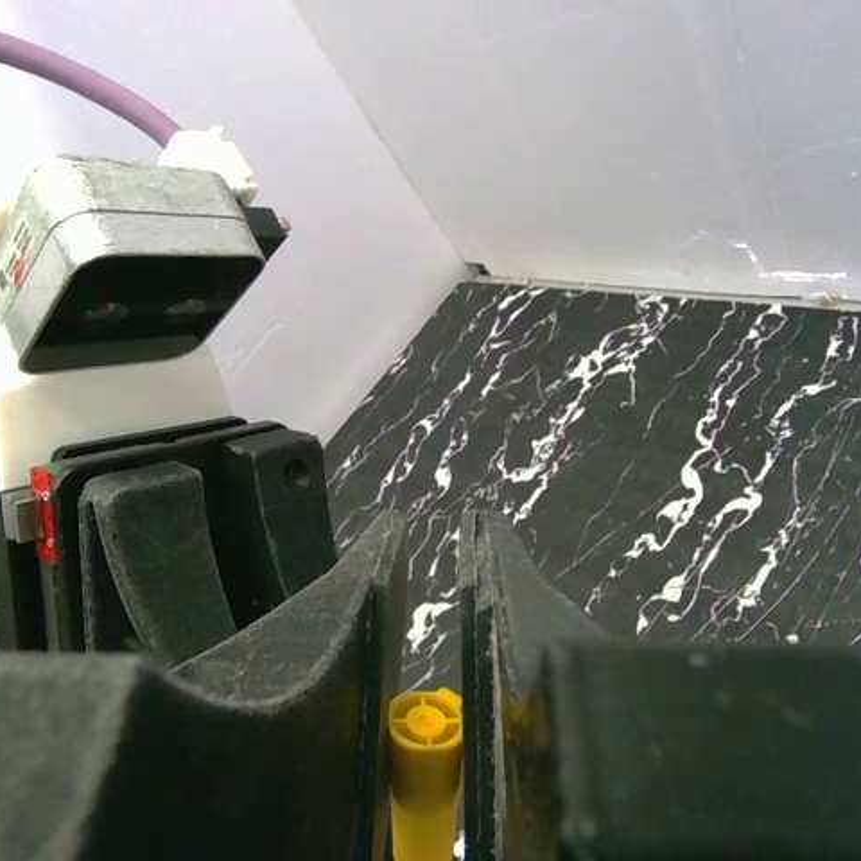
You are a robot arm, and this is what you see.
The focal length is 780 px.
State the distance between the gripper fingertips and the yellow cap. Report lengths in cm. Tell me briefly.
Around 4.8 centimetres to the yellow cap.
